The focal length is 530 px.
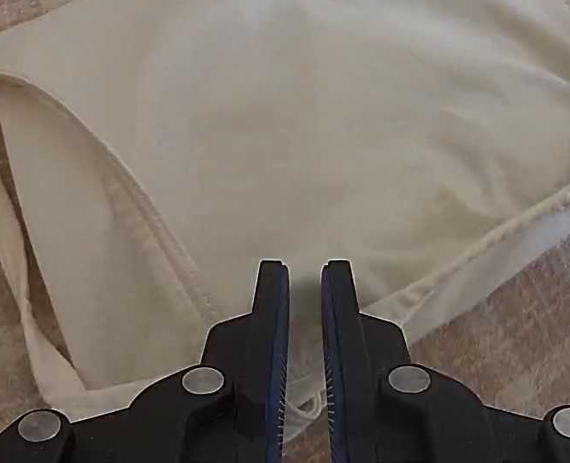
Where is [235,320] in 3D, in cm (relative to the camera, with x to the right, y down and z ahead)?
(-1.0, 1.7, 10.2)

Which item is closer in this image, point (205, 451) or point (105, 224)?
point (205, 451)

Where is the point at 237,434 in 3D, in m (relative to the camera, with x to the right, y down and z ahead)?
(-0.007, 0.031, 0.077)

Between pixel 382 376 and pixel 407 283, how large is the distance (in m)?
0.066

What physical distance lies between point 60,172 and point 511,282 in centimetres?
14.9

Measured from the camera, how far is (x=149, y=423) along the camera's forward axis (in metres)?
0.073

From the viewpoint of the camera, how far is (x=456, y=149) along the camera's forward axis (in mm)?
164

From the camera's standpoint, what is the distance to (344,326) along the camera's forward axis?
0.314 ft

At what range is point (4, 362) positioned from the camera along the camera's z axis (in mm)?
137

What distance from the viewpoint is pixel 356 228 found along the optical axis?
15.0cm

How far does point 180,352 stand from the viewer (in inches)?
5.40

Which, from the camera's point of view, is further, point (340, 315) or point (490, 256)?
point (490, 256)

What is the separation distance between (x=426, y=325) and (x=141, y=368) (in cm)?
8.0

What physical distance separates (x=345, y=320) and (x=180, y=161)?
7.4cm

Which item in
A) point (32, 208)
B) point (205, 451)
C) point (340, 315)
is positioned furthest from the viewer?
point (32, 208)

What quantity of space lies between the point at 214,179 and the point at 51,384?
0.243 feet

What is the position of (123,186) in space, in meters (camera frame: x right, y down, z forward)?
(-0.044, -0.011, 0.141)

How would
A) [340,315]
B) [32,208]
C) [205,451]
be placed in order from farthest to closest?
[32,208], [340,315], [205,451]

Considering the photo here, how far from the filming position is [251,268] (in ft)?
0.466

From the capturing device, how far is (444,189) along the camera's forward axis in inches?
6.23

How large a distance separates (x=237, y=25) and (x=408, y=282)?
0.322 ft

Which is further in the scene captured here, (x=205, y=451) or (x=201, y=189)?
(x=201, y=189)

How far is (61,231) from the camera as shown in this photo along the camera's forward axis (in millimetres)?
137
